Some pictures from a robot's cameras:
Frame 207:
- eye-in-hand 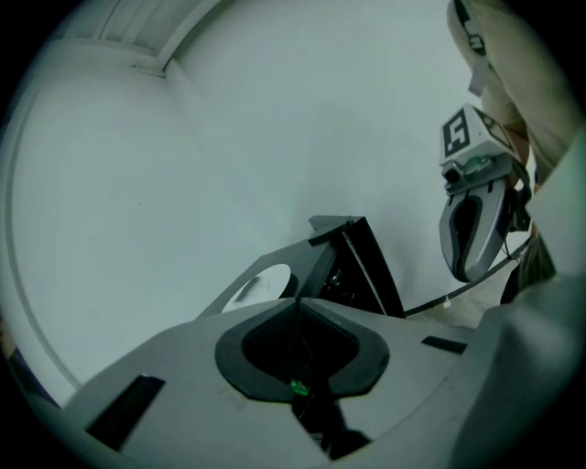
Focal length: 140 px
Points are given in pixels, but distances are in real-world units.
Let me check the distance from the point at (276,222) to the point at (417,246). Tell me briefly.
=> About 726 mm, straight-line.
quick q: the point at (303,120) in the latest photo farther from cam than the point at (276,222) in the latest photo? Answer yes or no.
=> No.
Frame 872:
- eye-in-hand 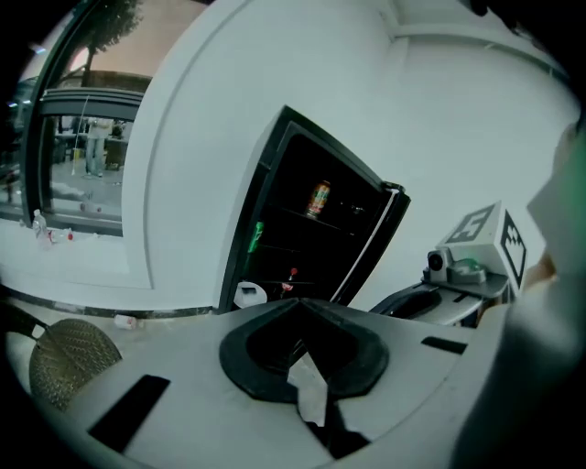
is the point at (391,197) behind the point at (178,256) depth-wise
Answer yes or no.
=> No.
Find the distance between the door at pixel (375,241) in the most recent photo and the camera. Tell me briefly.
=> 378 mm or so.
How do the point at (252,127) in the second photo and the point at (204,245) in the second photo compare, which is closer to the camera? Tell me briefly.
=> It's the point at (252,127) in the second photo.
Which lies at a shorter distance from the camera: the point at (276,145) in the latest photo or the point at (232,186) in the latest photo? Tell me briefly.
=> The point at (276,145) in the latest photo sits closer.
